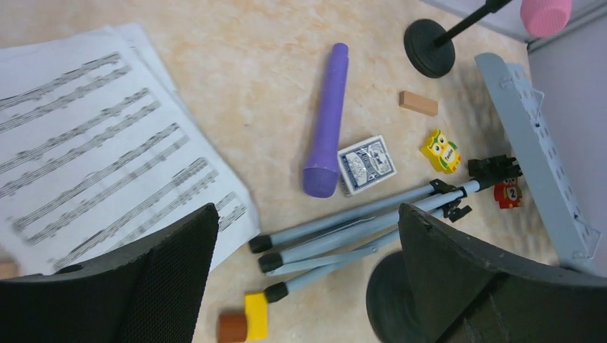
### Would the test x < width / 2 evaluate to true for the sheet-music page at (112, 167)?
yes

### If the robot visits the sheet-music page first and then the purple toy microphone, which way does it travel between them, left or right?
right

